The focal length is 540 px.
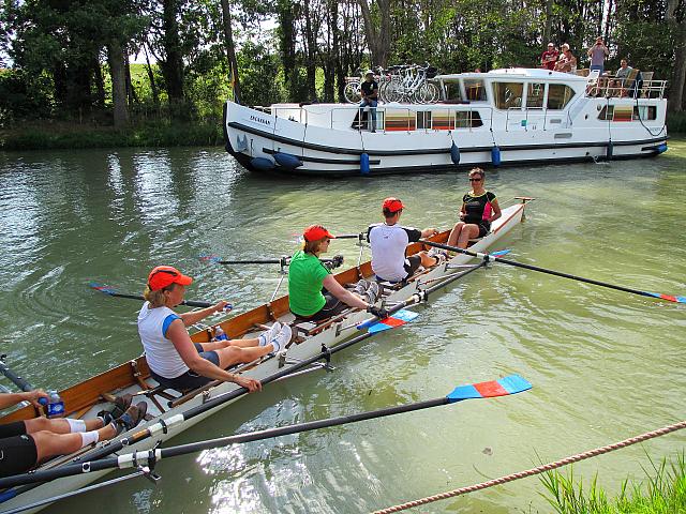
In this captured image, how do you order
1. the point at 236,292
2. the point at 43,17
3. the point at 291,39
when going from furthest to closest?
the point at 291,39 > the point at 43,17 > the point at 236,292

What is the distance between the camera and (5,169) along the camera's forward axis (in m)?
19.5

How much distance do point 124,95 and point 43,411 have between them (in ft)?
86.3

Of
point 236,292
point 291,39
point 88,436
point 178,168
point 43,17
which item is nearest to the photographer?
point 88,436

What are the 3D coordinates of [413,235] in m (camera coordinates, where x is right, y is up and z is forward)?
(0.98, 0.31, 7.58)

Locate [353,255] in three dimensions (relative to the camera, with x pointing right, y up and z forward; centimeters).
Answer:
(19, 3, 1021)

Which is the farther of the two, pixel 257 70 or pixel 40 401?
pixel 257 70

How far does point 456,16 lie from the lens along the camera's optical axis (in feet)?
107

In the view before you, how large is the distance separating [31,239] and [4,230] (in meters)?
1.09

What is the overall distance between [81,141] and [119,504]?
24497 mm

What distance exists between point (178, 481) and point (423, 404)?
2139 millimetres

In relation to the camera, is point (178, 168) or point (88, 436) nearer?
point (88, 436)

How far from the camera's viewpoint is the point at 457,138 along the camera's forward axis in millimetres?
18250

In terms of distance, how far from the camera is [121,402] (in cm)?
464

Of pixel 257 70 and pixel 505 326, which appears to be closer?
pixel 505 326

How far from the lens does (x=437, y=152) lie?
18.0 metres

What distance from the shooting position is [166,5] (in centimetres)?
2859

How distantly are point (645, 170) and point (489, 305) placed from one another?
14.4 m

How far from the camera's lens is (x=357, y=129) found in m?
17.2

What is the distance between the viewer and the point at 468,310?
309 inches

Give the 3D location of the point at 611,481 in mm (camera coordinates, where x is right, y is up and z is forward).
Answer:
(2211, -1849, 4465)

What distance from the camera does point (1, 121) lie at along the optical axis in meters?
25.8

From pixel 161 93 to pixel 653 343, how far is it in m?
32.4
